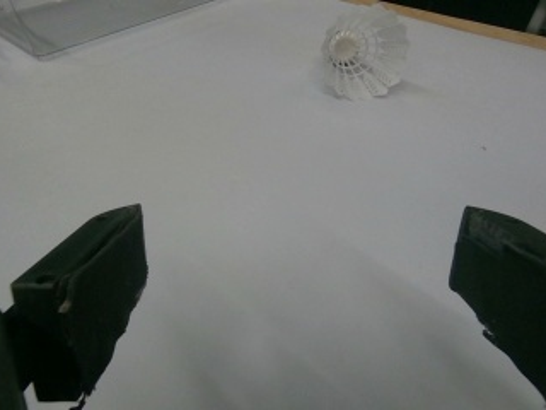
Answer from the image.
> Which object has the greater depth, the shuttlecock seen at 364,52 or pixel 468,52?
pixel 468,52
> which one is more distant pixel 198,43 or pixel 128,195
pixel 198,43
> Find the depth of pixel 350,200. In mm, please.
201 millimetres
